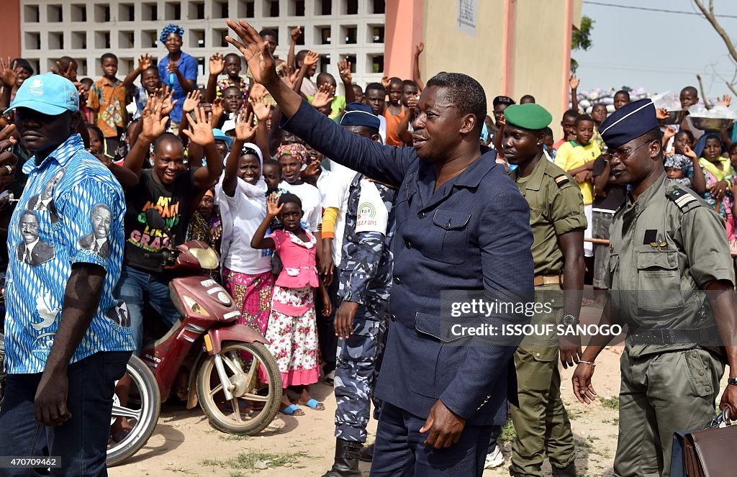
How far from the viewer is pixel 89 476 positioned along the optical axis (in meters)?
3.07

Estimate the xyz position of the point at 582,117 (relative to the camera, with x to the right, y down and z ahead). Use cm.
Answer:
(273, -154, 1005)

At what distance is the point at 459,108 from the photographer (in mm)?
2939

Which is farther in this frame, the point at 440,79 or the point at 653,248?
the point at 653,248

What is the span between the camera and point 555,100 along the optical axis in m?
17.4

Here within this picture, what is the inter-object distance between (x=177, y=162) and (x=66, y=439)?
2671 millimetres

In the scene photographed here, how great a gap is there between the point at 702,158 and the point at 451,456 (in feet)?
29.0

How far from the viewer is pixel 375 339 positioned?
505cm

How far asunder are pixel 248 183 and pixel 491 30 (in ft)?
29.8

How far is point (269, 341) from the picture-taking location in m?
6.27

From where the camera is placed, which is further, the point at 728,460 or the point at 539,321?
the point at 539,321

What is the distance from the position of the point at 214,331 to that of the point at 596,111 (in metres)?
8.46

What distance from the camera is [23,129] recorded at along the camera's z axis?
3156 millimetres

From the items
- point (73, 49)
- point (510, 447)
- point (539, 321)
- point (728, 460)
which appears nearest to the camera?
point (728, 460)

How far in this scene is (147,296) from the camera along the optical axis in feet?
18.7

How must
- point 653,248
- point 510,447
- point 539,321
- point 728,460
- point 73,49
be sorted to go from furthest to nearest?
point 73,49, point 510,447, point 539,321, point 653,248, point 728,460

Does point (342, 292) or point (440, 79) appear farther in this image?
point (342, 292)

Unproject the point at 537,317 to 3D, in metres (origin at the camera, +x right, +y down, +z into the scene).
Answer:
(1.02, 0.48, 4.74)

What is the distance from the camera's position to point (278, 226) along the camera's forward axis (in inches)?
252

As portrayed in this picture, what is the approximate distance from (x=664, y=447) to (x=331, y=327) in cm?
377

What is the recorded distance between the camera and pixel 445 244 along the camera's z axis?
113 inches

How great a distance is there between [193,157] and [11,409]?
10.2 ft

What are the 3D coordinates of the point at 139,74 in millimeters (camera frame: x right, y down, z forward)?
(-3007, -2152, 10320)
